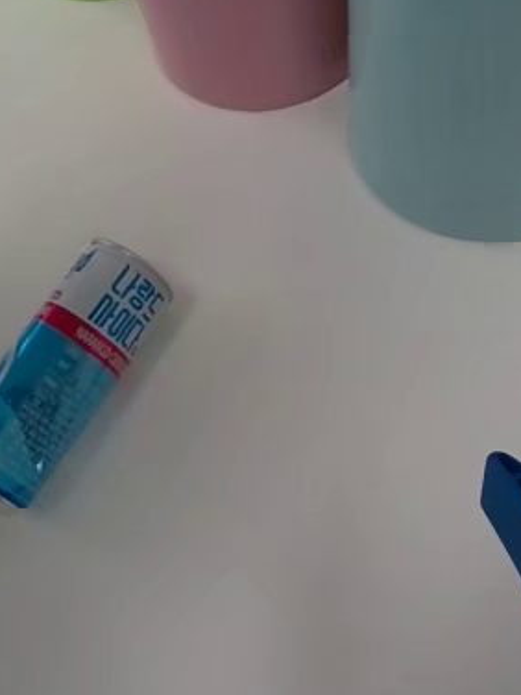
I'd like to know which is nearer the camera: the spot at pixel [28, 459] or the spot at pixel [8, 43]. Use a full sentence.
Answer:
In the depth comparison of the spot at pixel [28, 459] and the spot at pixel [8, 43], the closer one is the spot at pixel [28, 459].
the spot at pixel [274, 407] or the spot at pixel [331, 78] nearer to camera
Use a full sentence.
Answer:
Comparing how far the spot at pixel [274, 407] and the spot at pixel [331, 78] are from the camera, the nearer is the spot at pixel [274, 407].
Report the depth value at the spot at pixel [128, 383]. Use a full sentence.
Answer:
The distance from the camera to the spot at pixel [128, 383] comes out to 0.382 m.
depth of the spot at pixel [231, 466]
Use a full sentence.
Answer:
The spot at pixel [231, 466] sits 0.360 m from the camera.
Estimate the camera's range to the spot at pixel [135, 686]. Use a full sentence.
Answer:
The image puts the spot at pixel [135, 686] at a depth of 0.324 m.
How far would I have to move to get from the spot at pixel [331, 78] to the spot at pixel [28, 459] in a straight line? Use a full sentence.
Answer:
From the spot at pixel [331, 78] to the spot at pixel [28, 459] it is 0.289 m.
